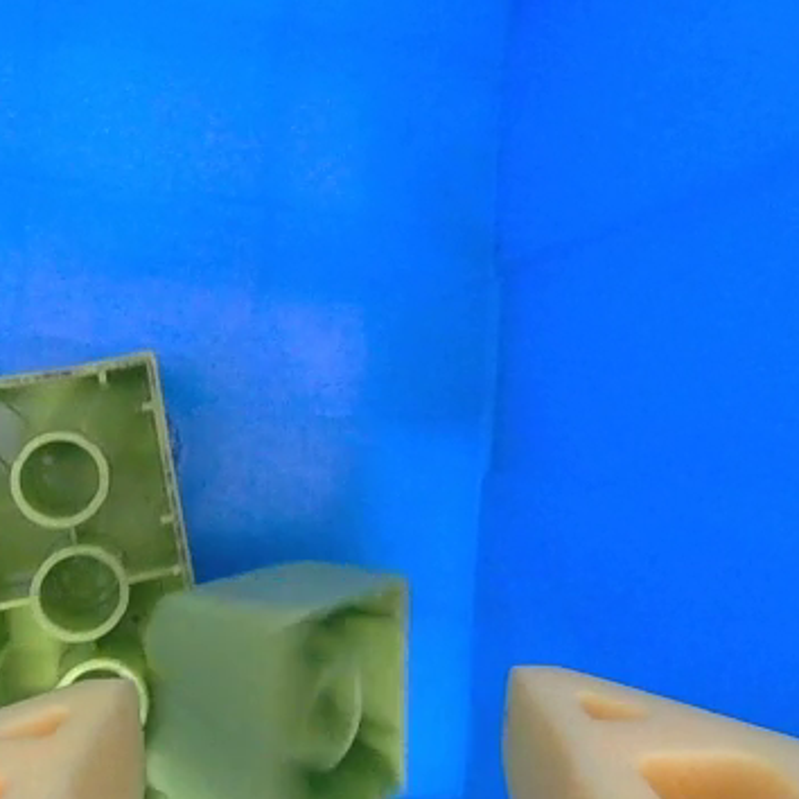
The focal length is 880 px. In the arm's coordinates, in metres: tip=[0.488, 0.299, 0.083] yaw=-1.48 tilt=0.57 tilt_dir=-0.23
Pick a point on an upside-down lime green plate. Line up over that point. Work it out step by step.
Upside-down lime green plate: pixel (57, 527)
Where the gripper would land: (302, 686)
Offset right in the image ≈ -0.030 m
Offset up in the image ≈ 0.019 m
Image right, in the arm's axes = (cos(yaw), sin(yaw)) = (cos(-1.48), sin(-1.48)) = (0.091, -0.996)
Image up, in the arm's axes = (-sin(yaw), cos(yaw)) = (0.996, 0.091)
Move = offset right × image right + offset up × image up = -0.030 × (0.091, -0.996) + 0.019 × (0.996, 0.091) = (0.016, 0.032) m
Target = tip + move = (0.488, 0.299) + (0.016, 0.032) = (0.504, 0.331) m
Distance to move = √(0.016² + 0.032²) = 0.036 m
Lined up before moving (within 0.02 m)? 0.036 ≥ 0.02, so no
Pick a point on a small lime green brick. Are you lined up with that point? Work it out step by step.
Small lime green brick: pixel (267, 730)
Where the gripper would land: (302, 686)
Offset right in the image ≈ -0.004 m
Offset up in the image ≈ -0.005 m
Image right, in the arm's axes = (cos(yaw), sin(yaw)) = (cos(-1.48), sin(-1.48)) = (0.091, -0.996)
Image up, in the arm's axes = (-sin(yaw), cos(yaw)) = (0.996, 0.091)
Move = offset right × image right + offset up × image up = -0.004 × (0.091, -0.996) + (-0.005) × (0.996, 0.091) = (-0.005, 0.004) m
Target = tip + move = (0.488, 0.299) + (-0.005, 0.004) = (0.483, 0.303) m
Distance to move = √((-0.005)² + 0.004²) = 0.006 m
Lined up (within 0.02 m)? 0.006 < 0.02, so yes
